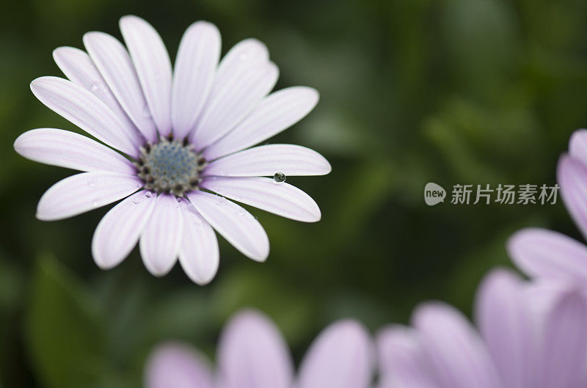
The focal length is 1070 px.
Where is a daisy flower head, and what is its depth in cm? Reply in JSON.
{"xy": [172, 146], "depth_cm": 21.3}
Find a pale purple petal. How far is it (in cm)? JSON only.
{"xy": [270, 162], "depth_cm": 19.7}
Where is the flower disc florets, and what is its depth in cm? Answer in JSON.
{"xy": [170, 166], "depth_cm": 20.7}
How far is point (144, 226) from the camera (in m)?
0.183
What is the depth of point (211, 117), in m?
0.212
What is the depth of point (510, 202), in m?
0.303
